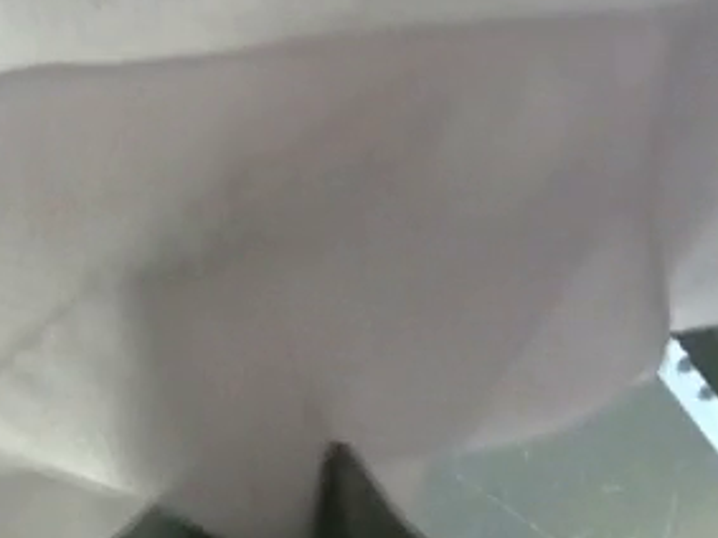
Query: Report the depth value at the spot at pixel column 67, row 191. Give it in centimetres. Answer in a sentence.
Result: The depth is 12.0 centimetres.
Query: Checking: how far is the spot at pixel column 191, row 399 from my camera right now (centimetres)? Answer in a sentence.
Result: It's about 12.4 centimetres away.
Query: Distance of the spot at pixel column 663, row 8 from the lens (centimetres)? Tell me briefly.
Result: Roughly 16.2 centimetres.
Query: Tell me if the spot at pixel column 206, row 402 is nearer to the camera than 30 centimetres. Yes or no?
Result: Yes
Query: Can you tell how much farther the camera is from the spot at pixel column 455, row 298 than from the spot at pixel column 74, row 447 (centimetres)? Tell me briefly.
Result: Looks like 3.1 centimetres.
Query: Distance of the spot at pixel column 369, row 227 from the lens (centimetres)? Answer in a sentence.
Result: It's 14.6 centimetres away.
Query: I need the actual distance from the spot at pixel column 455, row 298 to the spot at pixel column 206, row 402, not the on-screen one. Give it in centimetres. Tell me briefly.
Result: Around 4.7 centimetres, point to point.
